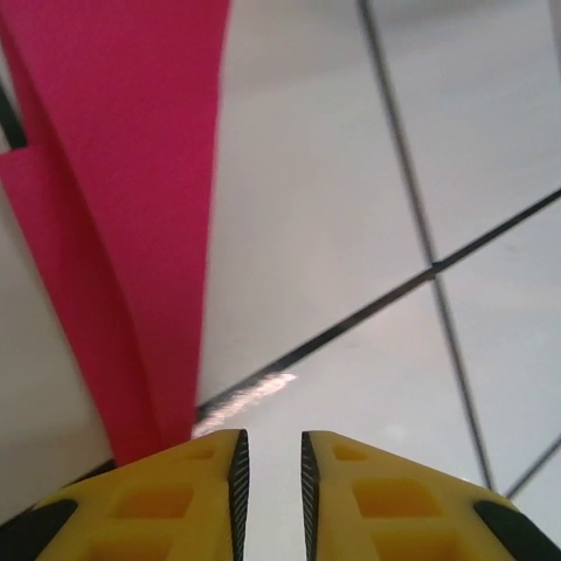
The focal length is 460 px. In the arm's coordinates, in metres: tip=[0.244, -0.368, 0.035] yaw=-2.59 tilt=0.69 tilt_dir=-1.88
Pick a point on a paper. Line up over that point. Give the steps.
Paper: at (132, 175)
Where the gripper would land: (221, 417)
Offset right in the image ~ -0.022 m
Offset up in the image ~ 0.057 m
Image right, in the arm's axes = (cos(yaw), sin(yaw)) = (cos(-2.59), sin(-2.59)) = (-0.852, -0.524)
Image up, in the arm's axes = (-sin(yaw), cos(yaw)) = (0.524, -0.852)
Move = offset right * image right + offset up * image up = -0.022 * (-0.852, -0.524) + 0.057 * (0.524, -0.852) = (0.049, -0.037) m
Target = tip + move = (0.244, -0.368) + (0.049, -0.037) = (0.293, -0.405) m
Length of the move = sqrt(0.049**2 + (-0.037)**2) = 0.061 m
Already lined up (within 0.02 m)? 0.061 >= 0.02, so no
